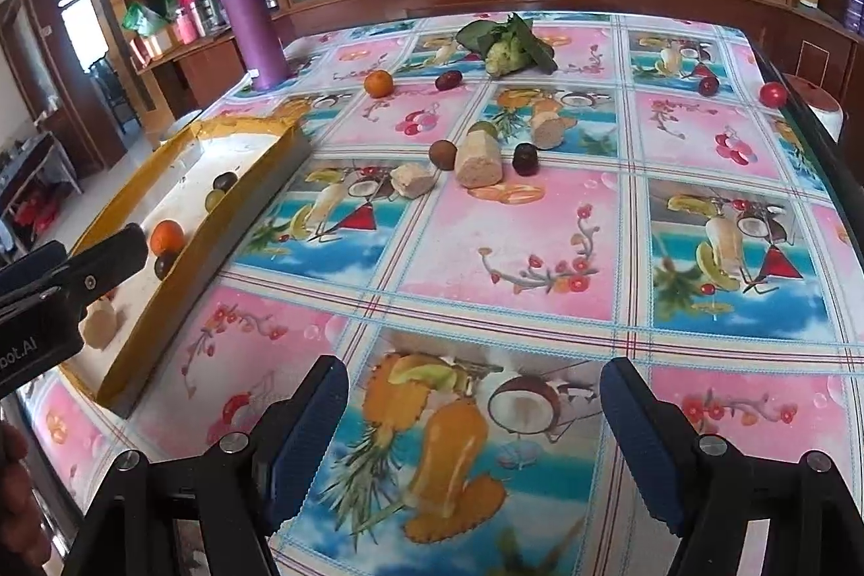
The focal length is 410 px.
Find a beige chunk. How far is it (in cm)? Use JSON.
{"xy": [478, 162], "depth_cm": 26.8}
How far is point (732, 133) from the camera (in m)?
0.302
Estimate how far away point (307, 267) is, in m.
0.258
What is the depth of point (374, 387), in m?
0.194
